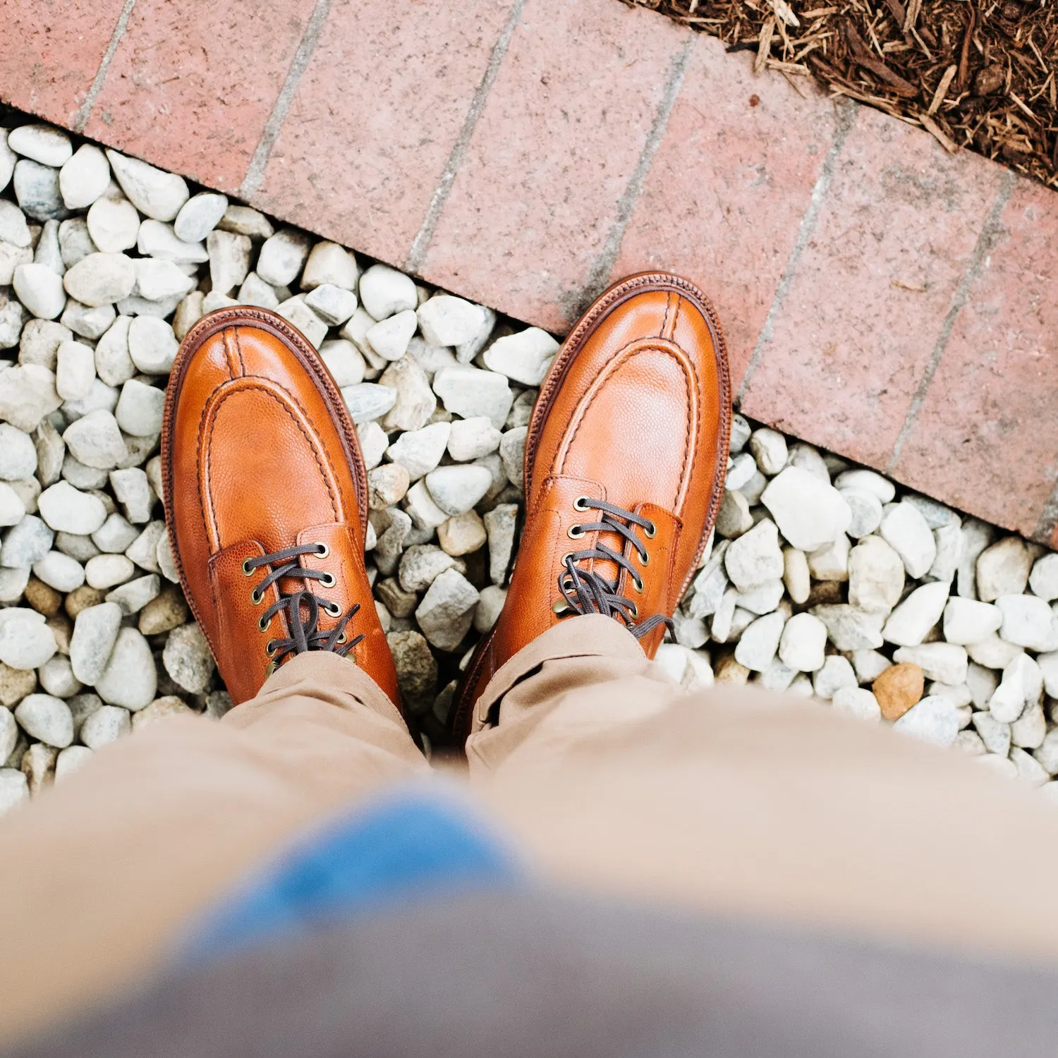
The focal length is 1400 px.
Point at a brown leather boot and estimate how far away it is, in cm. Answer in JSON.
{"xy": [617, 472], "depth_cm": 82.8}
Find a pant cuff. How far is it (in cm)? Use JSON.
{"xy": [551, 649], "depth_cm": 71.5}
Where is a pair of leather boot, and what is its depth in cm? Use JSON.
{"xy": [314, 489], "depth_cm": 80.3}
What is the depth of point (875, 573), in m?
0.829
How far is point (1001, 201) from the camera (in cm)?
81.2
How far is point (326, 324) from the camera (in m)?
0.814
